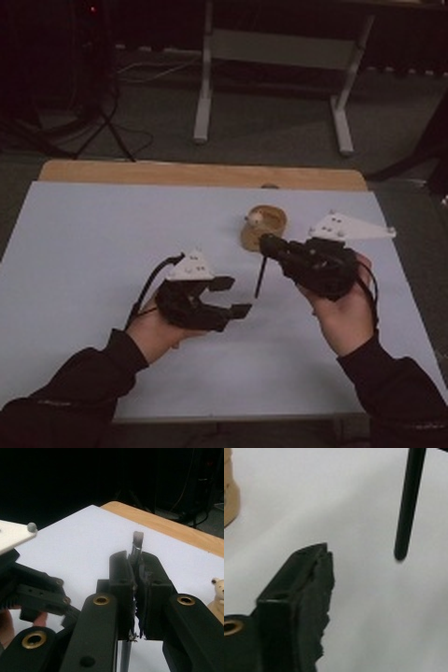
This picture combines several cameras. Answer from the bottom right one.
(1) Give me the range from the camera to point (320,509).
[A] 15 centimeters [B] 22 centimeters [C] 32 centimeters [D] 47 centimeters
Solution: [C]
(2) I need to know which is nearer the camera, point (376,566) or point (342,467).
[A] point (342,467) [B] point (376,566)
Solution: [B]
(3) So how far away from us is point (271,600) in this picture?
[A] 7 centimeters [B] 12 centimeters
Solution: [A]
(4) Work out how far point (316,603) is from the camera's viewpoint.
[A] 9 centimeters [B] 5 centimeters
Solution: [A]
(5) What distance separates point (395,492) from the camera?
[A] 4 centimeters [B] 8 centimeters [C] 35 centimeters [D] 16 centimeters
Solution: [C]
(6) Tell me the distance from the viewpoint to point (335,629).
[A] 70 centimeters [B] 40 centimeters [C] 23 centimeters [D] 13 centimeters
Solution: [C]
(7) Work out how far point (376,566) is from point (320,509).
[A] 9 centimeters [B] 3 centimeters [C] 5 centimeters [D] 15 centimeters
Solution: [A]
